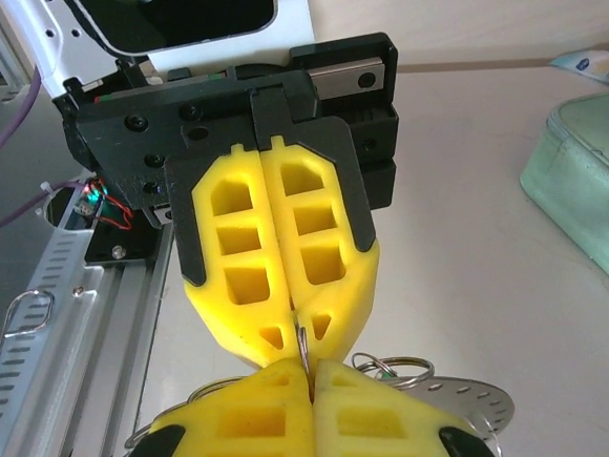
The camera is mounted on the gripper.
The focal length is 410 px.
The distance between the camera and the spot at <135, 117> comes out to 12.3 centimeters.
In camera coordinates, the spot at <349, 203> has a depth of 10.9 centimeters.
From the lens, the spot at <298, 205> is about 10.7 centimeters away.
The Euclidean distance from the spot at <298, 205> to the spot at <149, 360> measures 28.7 centimeters.
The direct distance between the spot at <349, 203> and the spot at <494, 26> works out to 71.2 centimeters.
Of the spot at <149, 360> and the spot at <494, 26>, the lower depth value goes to the spot at <149, 360>.
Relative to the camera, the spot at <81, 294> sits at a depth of 38.1 centimeters.
